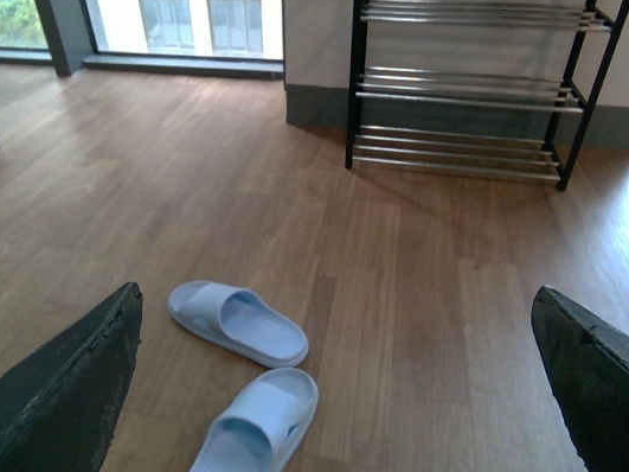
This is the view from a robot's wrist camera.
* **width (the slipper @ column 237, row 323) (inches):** 3.6
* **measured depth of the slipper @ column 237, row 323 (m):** 0.723
